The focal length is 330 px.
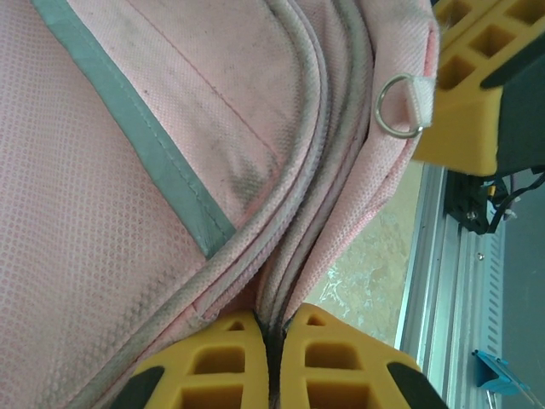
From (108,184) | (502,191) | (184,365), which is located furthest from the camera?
(502,191)

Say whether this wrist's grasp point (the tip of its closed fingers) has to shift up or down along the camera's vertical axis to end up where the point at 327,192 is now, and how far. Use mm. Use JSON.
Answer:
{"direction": "up", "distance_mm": 37}

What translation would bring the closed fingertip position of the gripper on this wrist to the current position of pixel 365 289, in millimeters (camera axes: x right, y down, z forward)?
(86, 43, 212)

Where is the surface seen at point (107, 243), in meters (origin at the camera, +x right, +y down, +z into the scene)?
(-0.040, 0.010, 0.083)

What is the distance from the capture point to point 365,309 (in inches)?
11.70

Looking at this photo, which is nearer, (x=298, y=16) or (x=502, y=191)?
(x=298, y=16)

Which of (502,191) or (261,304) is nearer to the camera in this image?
(261,304)

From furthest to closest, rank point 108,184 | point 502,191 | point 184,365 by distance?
point 502,191
point 108,184
point 184,365

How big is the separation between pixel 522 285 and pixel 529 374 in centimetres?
11.5

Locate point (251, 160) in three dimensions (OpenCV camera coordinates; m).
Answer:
(-0.005, -0.011, 0.084)

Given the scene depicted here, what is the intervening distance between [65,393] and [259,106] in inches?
3.25

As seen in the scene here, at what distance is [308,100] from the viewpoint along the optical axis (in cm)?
8.1

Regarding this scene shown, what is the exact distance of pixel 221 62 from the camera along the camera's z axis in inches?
3.90

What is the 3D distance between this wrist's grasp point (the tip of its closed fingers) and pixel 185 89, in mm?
74

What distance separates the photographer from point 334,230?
0.245ft

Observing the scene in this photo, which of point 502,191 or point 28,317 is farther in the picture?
point 502,191

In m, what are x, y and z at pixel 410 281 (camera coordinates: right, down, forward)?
(0.144, 0.079, 0.339)

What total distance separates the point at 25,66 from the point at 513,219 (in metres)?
0.590

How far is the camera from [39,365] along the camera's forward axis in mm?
76

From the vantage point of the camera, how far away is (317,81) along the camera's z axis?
0.082m

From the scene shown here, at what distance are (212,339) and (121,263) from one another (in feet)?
0.095

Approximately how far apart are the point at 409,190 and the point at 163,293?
0.363 meters

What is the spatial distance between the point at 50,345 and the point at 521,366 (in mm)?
492

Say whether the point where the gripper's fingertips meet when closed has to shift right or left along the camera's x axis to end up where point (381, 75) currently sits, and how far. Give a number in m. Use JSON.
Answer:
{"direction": "right", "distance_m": 0.023}

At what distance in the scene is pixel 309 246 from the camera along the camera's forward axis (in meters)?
0.076

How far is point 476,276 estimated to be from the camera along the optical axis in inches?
15.67

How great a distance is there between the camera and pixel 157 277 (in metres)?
0.077
